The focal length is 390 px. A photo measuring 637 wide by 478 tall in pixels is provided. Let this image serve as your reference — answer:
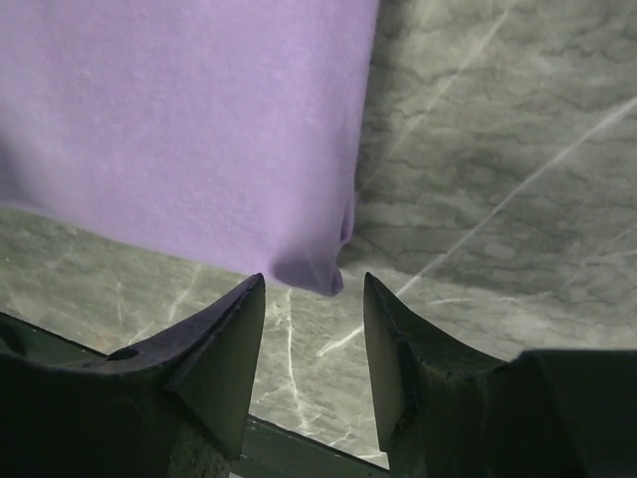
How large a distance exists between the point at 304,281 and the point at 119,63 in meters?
0.104

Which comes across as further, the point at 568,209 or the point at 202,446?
the point at 568,209

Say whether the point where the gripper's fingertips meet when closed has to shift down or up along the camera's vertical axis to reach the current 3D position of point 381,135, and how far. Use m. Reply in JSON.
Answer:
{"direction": "up", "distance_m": 0.051}

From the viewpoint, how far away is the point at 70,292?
26.1cm

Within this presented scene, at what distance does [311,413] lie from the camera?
10.08 inches

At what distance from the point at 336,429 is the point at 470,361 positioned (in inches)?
8.56

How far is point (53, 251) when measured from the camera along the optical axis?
237 mm

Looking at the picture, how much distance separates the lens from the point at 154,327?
0.252m

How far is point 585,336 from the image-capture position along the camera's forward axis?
5.89 inches

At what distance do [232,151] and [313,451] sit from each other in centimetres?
24.0

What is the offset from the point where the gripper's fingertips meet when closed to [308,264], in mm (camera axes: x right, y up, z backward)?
(-2, 8, -7)

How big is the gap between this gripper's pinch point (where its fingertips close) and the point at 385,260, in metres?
0.032

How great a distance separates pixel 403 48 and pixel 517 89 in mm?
33

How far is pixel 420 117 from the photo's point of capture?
12.0cm

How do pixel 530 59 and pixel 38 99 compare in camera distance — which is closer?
pixel 530 59

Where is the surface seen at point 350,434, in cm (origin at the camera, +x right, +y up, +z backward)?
(1.6, -13.0, -25.6)

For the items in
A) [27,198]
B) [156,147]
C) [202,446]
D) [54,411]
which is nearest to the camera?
[54,411]

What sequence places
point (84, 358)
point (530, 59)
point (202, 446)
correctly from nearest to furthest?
point (202, 446) < point (530, 59) < point (84, 358)

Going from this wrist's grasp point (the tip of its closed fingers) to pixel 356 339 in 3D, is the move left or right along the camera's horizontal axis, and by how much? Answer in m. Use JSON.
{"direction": "right", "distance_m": 0.020}

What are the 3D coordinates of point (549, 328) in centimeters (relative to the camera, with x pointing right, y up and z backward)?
(8.8, -3.6, -15.3)

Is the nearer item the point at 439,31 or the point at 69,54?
the point at 439,31

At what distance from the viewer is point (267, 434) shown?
0.293 metres

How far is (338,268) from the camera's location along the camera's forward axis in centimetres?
16.9

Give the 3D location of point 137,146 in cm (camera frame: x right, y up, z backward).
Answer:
(-7.4, 3.5, -15.1)

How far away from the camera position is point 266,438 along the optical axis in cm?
29.8

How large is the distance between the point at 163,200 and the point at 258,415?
0.623 feet

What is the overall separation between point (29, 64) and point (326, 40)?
12.0 cm
